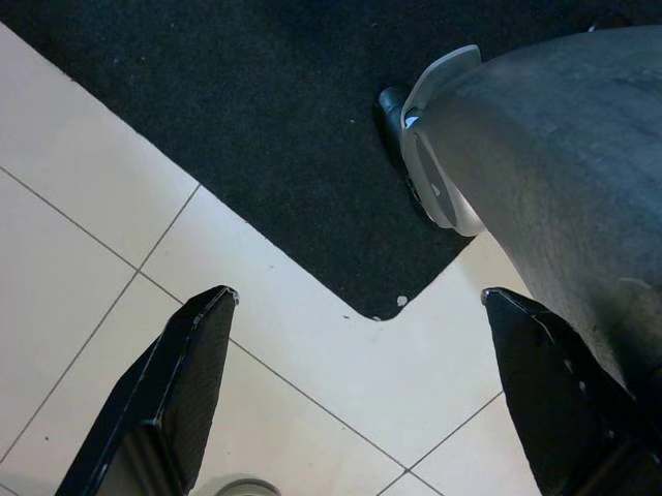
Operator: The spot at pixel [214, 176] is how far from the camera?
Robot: About 0.626m.
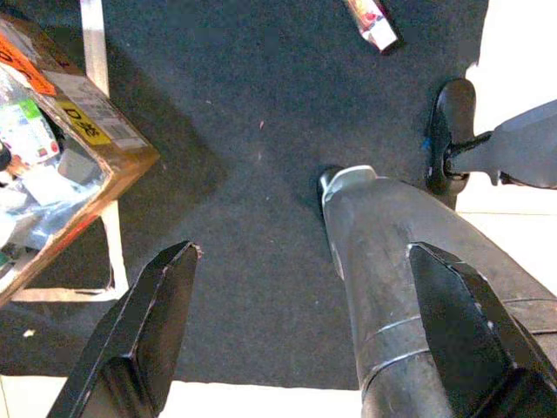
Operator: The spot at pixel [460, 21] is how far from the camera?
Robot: About 0.557m.
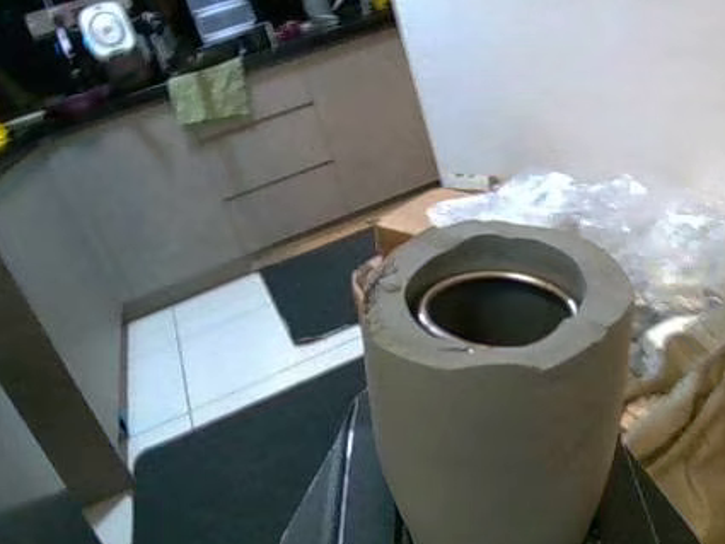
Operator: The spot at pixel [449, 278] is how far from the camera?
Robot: About 0.071m.
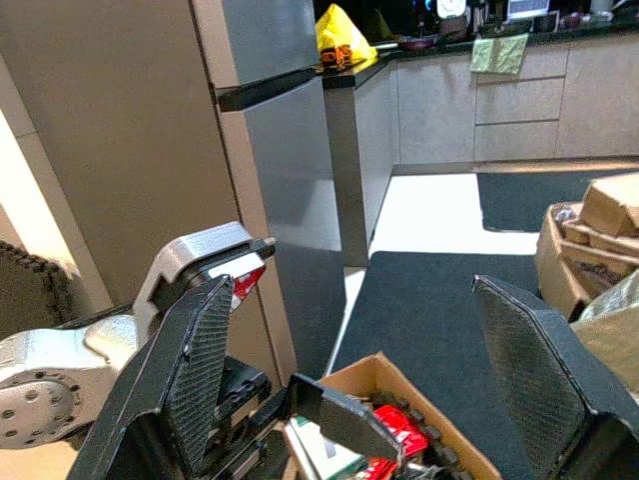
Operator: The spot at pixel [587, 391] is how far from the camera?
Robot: About 0.069m.
